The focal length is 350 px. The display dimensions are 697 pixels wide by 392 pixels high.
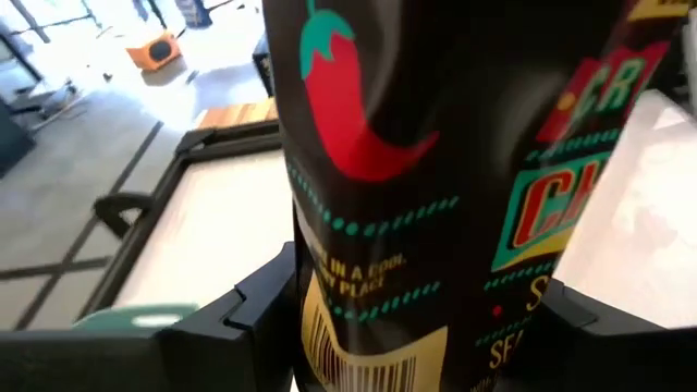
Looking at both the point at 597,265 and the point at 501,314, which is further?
the point at 597,265

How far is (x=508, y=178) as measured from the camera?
0.162 feet

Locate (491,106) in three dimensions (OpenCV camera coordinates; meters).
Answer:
(0.017, -0.011, 0.043)

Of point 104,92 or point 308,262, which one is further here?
point 104,92

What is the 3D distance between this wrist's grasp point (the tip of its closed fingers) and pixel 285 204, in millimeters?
418

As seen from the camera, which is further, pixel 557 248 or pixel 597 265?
pixel 597 265

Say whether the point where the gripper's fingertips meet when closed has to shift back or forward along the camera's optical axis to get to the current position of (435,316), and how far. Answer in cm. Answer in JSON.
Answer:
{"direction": "back", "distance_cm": 5.1}

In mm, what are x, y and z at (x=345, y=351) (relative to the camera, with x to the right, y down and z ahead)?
(-1, 27, 61)

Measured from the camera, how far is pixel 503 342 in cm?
6.8

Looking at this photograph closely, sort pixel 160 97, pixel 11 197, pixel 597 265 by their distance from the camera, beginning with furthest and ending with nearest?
pixel 160 97 > pixel 11 197 > pixel 597 265

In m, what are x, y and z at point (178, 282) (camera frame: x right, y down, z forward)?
(-0.218, 0.104, 0.440)

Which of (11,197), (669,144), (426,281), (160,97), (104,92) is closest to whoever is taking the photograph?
(426,281)

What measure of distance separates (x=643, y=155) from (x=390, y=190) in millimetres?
540

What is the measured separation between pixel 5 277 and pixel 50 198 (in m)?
0.729

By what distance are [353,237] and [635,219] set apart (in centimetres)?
44.7

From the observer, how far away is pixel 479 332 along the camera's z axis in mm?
64

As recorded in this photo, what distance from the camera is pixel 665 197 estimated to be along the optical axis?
1.269 feet

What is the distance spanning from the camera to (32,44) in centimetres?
335.0

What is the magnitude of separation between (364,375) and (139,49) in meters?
4.357

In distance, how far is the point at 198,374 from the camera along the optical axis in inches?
1.73

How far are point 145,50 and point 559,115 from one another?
4344 millimetres

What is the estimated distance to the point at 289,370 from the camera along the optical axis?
0.082m

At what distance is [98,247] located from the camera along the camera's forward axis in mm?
1883

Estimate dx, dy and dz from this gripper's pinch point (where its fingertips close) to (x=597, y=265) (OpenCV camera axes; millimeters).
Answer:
(233, 46, 235)

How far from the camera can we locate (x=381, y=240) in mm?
49

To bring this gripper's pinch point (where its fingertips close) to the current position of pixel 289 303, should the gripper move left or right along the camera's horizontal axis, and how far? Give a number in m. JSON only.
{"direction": "left", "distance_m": 0.024}

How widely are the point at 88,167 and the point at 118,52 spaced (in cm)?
186.4
